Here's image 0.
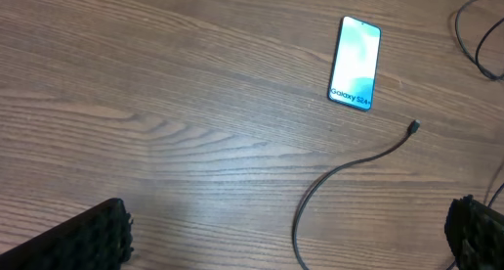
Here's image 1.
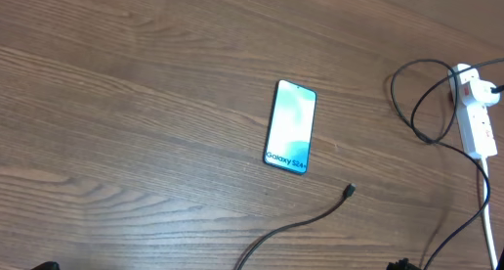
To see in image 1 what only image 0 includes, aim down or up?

down

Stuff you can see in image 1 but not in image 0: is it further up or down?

up

